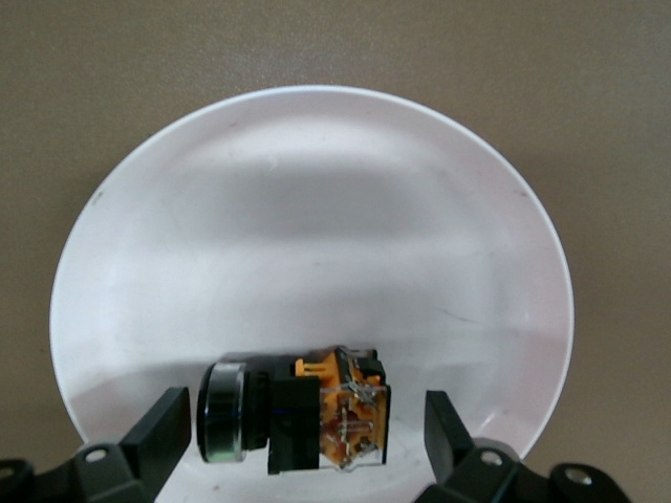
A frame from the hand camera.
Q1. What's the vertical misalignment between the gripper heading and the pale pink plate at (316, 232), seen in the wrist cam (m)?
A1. up by 0.069

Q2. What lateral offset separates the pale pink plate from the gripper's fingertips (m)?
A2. right by 0.003

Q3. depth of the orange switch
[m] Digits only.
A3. 0.140

